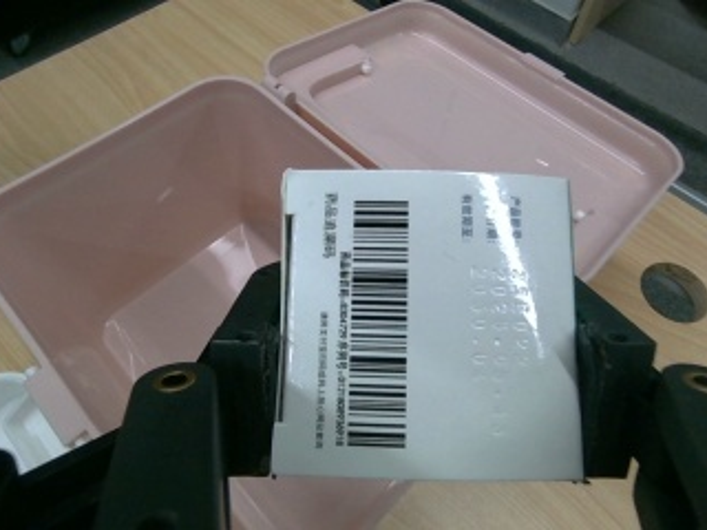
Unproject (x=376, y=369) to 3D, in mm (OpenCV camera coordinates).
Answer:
(4, 18, 80)

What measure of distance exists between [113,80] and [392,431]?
0.479m

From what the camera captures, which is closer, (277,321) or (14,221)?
(277,321)

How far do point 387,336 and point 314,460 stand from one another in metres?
0.023

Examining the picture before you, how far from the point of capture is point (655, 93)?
1.330 m

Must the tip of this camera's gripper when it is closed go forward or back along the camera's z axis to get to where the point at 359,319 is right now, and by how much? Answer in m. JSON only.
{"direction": "back", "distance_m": 0.030}

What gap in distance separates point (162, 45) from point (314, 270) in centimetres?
48.3

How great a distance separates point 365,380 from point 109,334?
0.292 meters

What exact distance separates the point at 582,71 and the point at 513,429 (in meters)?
1.563

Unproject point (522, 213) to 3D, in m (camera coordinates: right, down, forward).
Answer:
(0.030, -0.009, 0.084)

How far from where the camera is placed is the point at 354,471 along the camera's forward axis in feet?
0.253

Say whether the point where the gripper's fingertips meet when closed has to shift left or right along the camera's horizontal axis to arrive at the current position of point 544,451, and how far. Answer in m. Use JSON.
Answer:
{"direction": "right", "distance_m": 0.019}

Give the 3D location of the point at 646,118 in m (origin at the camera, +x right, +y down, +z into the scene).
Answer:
(0.798, -0.401, 1.280)

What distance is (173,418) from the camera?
61 mm

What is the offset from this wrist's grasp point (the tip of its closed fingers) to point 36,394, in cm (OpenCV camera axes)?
(-12.9, 4.1, 6.7)

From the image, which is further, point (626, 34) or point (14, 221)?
point (626, 34)

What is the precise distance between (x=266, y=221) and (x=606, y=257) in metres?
0.232

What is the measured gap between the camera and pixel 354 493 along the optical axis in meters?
0.272

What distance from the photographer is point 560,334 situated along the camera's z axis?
80 mm

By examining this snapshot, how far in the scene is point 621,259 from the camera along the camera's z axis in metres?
0.357

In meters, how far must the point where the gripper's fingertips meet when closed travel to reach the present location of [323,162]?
0.168

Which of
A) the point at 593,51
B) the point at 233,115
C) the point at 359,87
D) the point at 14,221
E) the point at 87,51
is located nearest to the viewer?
the point at 14,221

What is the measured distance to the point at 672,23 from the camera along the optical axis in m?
1.490

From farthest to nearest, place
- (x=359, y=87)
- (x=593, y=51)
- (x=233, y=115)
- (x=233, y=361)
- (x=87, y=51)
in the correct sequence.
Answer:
(x=593, y=51)
(x=87, y=51)
(x=359, y=87)
(x=233, y=115)
(x=233, y=361)

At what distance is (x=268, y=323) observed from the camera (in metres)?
0.079

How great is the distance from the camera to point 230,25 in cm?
49.2

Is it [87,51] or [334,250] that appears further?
[87,51]
